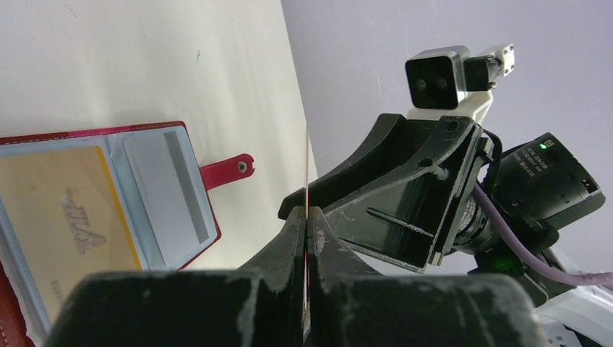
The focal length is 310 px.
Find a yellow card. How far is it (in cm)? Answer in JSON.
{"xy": [58, 191], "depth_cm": 14.4}
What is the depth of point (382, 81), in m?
0.680
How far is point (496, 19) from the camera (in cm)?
61.0
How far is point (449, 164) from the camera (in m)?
0.196
